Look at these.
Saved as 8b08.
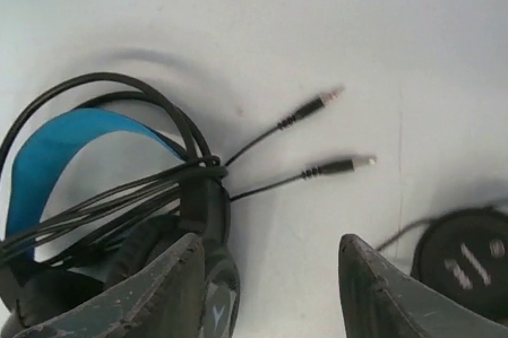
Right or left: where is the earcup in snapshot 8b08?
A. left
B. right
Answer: A
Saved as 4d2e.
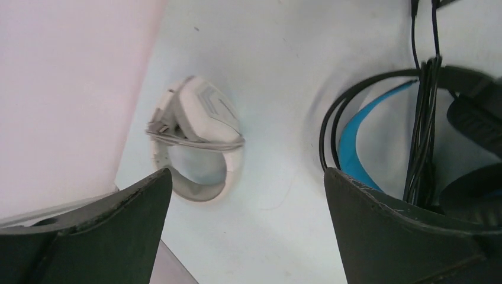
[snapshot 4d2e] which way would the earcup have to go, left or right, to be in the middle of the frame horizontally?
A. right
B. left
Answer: B
